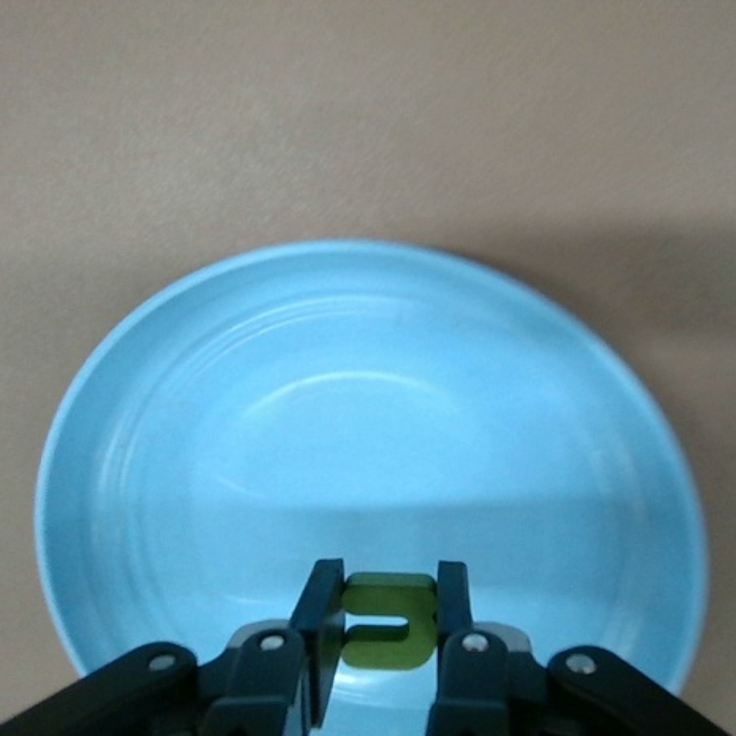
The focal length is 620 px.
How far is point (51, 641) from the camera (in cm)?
23.1
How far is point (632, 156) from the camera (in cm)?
17.0
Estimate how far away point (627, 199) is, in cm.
17.3
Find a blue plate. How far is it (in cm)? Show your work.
Pixel: (378, 405)
Edges: (44, 451), (685, 470)
Apparent size = √((685 - 44)² + (470 - 451)²) = 641 px
True size ≈ 18.2 cm
Depth = focal length · true size / apparent size = 620 · 18.2 / 641 = 17.6 cm
